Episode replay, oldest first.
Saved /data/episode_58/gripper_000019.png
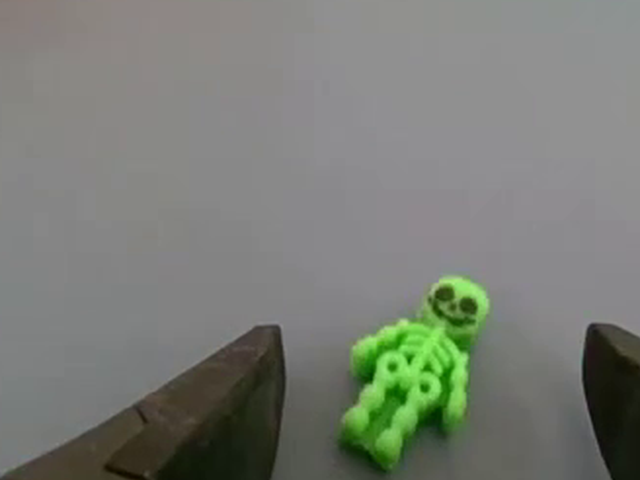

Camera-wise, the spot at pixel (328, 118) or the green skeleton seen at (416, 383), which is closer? the green skeleton seen at (416, 383)
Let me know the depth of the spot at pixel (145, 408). 74 mm
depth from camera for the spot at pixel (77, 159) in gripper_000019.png 144 mm
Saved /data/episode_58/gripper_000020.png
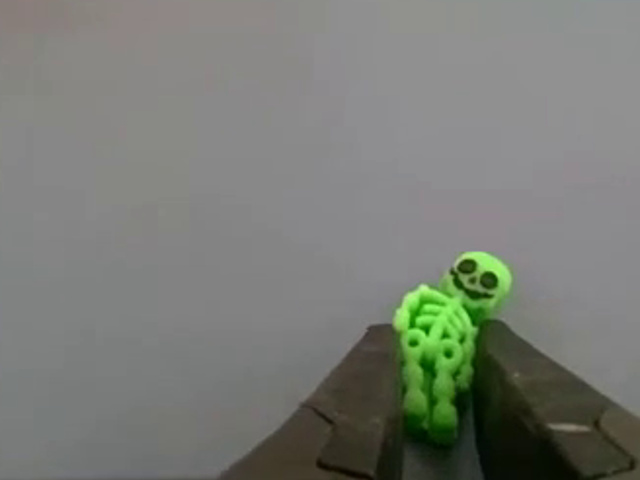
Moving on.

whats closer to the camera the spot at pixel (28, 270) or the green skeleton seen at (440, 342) the green skeleton seen at (440, 342)
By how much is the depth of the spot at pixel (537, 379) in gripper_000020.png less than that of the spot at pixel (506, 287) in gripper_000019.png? 42 mm
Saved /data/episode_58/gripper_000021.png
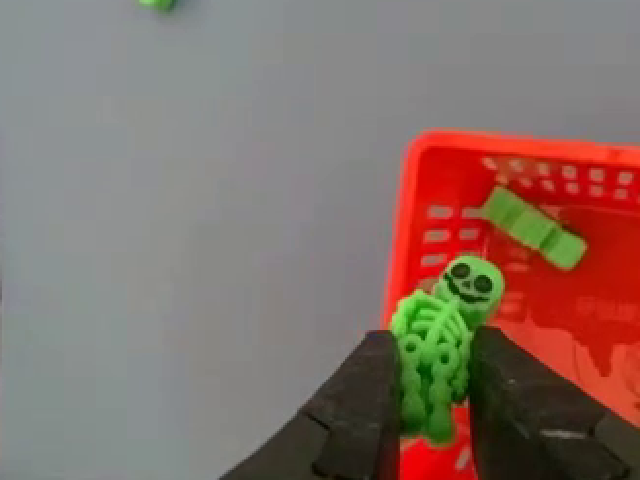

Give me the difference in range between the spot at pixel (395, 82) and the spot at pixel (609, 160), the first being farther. 82 mm
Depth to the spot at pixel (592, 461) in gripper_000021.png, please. 61 mm
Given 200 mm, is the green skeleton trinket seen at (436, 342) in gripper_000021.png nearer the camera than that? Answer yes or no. yes
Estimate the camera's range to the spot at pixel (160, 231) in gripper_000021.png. 267 mm
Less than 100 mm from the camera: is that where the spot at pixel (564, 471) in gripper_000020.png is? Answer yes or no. yes
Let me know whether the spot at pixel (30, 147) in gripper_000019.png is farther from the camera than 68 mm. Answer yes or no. yes
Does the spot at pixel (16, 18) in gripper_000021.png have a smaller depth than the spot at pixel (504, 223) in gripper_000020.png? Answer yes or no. no
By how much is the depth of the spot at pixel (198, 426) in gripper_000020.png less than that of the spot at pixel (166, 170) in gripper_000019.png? 38 mm
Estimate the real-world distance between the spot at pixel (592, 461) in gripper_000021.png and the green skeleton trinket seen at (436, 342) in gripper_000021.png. 40 mm
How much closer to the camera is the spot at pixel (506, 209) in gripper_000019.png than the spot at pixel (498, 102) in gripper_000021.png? 68 mm
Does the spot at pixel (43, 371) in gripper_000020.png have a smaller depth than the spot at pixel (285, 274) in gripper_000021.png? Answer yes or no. yes
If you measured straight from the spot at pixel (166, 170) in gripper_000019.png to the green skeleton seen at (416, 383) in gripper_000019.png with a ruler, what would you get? 74 mm
